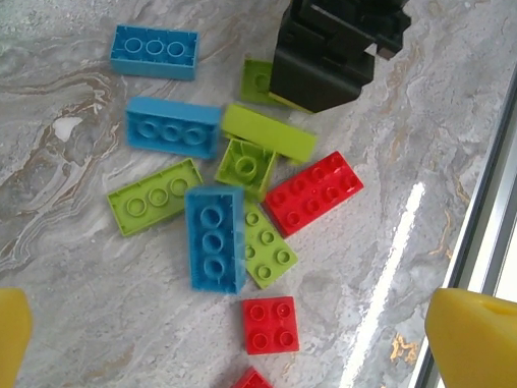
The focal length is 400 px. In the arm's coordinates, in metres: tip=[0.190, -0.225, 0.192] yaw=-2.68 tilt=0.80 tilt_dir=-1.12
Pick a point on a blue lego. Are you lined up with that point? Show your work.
Blue lego: at (181, 128)
Going straight down, the gripper lands at: (224, 312)
Error right in the image ≈ -0.030 m
Error up in the image ≈ 0.118 m
Image right, in the arm's axes = (cos(yaw), sin(yaw)) = (cos(-2.68), sin(-2.68)) = (-0.895, -0.445)
Image up, in the arm's axes = (-sin(yaw), cos(yaw)) = (0.445, -0.895)
Move = error right * image right + error up * image up = -0.030 * (-0.895, -0.445) + 0.118 * (0.445, -0.895) = (0.079, -0.092) m
Goal = tip + move = (0.190, -0.225) + (0.079, -0.092) = (0.269, -0.317) m
Distance to move = sqrt(0.079^2 + (-0.092)^2) = 0.121 m
Lined up (within 0.02 m)? 0.121 >= 0.02, so no
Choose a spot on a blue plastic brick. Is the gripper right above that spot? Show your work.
Blue plastic brick: at (148, 52)
Going straight down, the gripper lands at: (224, 312)
Error right in the image ≈ -0.057 m
Error up in the image ≈ 0.181 m
Image right, in the arm's axes = (cos(yaw), sin(yaw)) = (cos(-2.68), sin(-2.68)) = (-0.895, -0.445)
Image up, in the arm's axes = (-sin(yaw), cos(yaw)) = (0.445, -0.895)
Move = error right * image right + error up * image up = -0.057 * (-0.895, -0.445) + 0.181 * (0.445, -0.895) = (0.132, -0.137) m
Goal = tip + move = (0.190, -0.225) + (0.132, -0.137) = (0.322, -0.362) m
Distance to move = sqrt(0.132^2 + (-0.137)^2) = 0.190 m
Lined up (within 0.02 m)? 0.190 >= 0.02, so no
